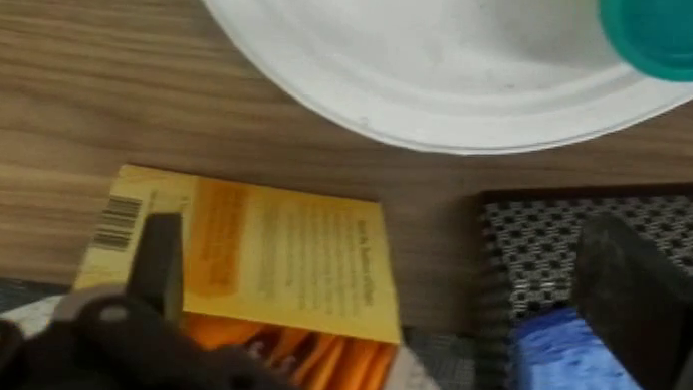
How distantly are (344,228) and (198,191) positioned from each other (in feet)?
0.199

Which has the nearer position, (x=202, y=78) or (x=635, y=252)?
(x=635, y=252)

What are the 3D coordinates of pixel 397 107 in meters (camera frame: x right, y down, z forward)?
(0.018, -0.032, 0.272)

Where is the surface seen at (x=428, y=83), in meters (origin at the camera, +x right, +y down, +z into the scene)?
(0.030, -0.041, 0.276)

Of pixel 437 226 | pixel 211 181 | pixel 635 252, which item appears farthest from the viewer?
pixel 437 226

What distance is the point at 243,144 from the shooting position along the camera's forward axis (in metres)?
0.299

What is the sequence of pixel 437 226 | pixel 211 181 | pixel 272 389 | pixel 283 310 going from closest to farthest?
pixel 272 389 → pixel 283 310 → pixel 211 181 → pixel 437 226

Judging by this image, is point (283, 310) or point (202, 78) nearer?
point (283, 310)

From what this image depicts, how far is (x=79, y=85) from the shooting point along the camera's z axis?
11.03 inches

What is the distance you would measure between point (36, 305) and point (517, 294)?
6.39 inches

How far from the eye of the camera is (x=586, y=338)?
255 mm

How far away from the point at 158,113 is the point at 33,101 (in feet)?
0.168

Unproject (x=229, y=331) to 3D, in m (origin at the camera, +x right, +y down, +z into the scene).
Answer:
(-0.040, 0.046, 0.250)

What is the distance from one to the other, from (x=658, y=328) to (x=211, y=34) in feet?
0.613

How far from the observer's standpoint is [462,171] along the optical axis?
0.310 m

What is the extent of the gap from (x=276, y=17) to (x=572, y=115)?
11.3 cm

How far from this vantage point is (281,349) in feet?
0.855

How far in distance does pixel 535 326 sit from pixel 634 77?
9.5 centimetres

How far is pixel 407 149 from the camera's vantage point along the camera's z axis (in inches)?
11.92

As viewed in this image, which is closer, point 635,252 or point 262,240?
point 635,252

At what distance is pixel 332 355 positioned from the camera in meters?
0.259

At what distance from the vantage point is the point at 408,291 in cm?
34.6

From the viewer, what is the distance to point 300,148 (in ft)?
0.987
